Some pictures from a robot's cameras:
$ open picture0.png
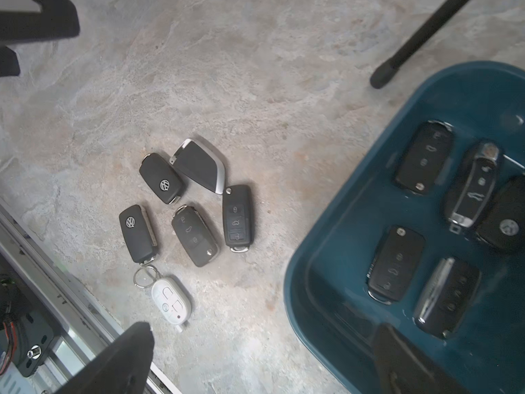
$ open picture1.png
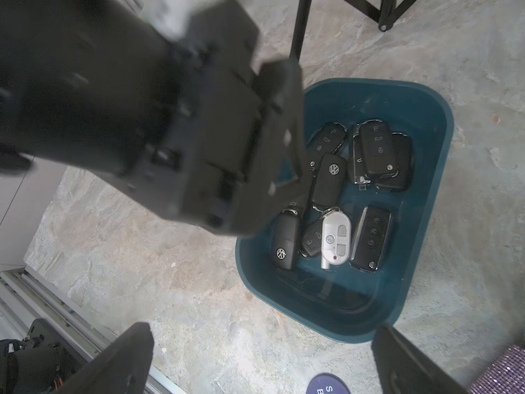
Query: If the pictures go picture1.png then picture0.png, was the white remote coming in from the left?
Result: no
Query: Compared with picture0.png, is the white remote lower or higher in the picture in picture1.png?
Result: higher
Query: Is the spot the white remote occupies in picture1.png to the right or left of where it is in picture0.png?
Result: right
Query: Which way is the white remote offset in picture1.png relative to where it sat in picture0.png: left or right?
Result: right
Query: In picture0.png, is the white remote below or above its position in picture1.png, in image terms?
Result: below
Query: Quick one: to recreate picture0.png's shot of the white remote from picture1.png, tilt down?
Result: no
